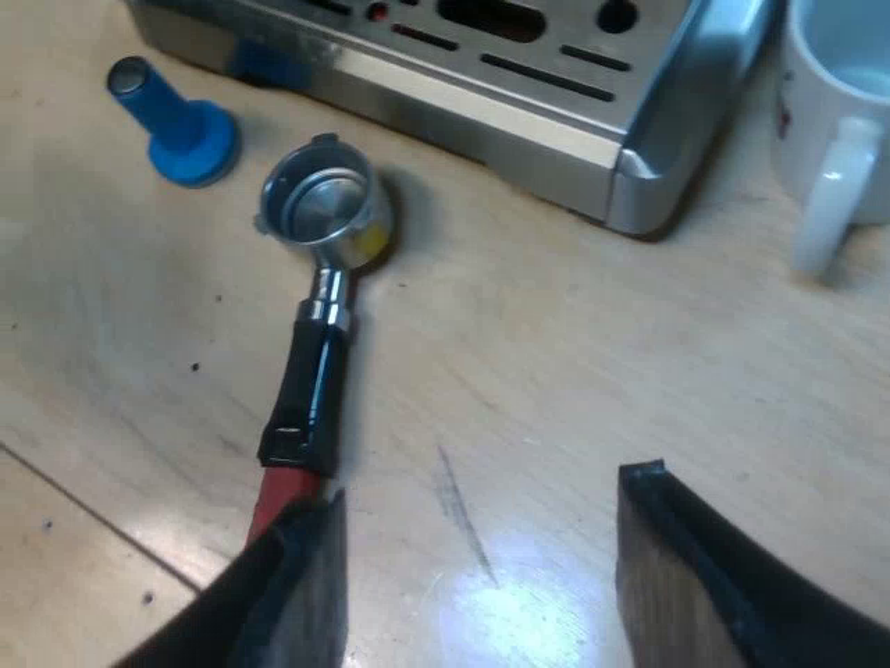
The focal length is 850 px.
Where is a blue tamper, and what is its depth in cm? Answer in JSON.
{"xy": [174, 128], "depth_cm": 44.1}
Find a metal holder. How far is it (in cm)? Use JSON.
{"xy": [327, 209], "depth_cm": 42.2}
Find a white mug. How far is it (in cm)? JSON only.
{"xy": [835, 125], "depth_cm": 31.8}
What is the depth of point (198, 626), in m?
0.089
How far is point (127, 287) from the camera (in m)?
0.460
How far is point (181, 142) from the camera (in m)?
0.449
